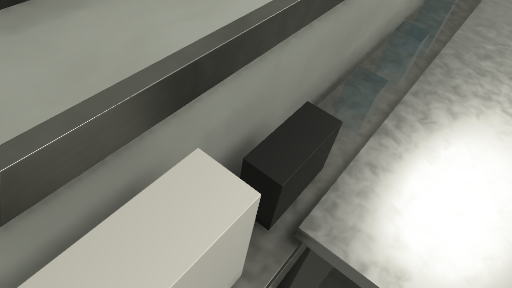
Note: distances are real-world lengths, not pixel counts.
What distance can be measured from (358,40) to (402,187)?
786mm

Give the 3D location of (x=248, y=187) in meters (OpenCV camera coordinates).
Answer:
(-0.012, 0.070, 0.574)

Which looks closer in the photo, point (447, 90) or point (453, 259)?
point (453, 259)

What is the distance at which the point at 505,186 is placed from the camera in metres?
1.010

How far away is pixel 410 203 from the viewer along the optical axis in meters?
0.930

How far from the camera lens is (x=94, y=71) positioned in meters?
0.663

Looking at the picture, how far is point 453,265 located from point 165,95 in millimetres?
745

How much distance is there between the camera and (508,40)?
157.9cm

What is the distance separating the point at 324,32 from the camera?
3.753 feet

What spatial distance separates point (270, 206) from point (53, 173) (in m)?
0.472

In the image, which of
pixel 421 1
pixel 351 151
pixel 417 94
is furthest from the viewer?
pixel 421 1

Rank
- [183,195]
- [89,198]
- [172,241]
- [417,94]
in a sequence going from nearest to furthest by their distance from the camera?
[172,241] → [183,195] → [89,198] → [417,94]

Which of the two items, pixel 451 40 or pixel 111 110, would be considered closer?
pixel 111 110

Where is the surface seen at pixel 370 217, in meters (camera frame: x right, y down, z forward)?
(0.283, 0.182, 0.886)

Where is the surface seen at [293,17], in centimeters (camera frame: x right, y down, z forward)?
(8.6, -28.9, 81.9)

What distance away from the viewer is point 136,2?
837mm

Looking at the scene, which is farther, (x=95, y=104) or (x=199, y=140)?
(x=199, y=140)

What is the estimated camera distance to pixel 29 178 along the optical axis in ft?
1.524

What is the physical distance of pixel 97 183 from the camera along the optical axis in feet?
2.119

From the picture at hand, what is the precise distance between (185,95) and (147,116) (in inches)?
3.39

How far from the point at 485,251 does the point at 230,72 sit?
74.1cm

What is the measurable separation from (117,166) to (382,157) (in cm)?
71.5

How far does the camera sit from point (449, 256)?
33.18 inches
